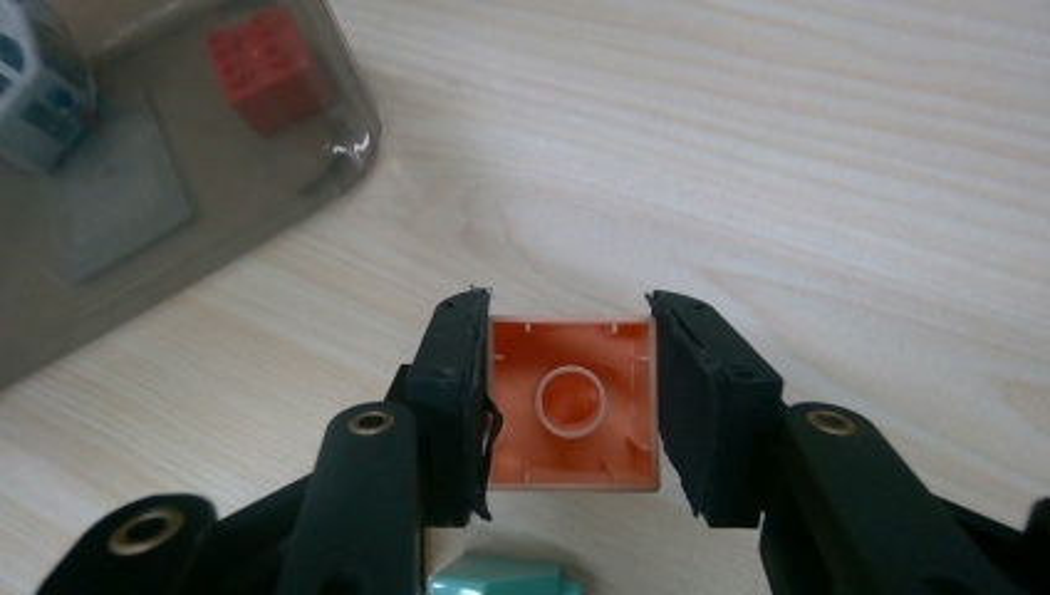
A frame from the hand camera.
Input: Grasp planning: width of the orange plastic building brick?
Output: 2.7 centimetres
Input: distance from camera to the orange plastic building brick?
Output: 9.3 centimetres
